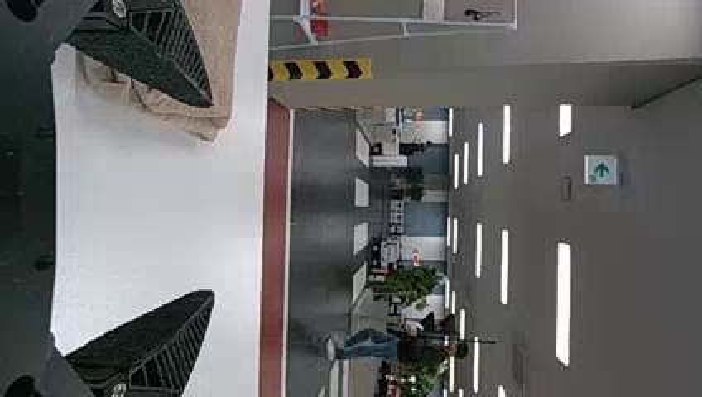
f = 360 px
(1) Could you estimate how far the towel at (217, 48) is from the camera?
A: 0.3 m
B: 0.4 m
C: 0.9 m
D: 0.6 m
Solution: B
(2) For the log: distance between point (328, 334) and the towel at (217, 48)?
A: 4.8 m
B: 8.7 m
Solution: A
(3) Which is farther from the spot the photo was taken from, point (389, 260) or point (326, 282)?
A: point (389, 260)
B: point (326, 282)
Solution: A
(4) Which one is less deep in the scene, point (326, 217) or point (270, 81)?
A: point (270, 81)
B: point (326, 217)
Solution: A
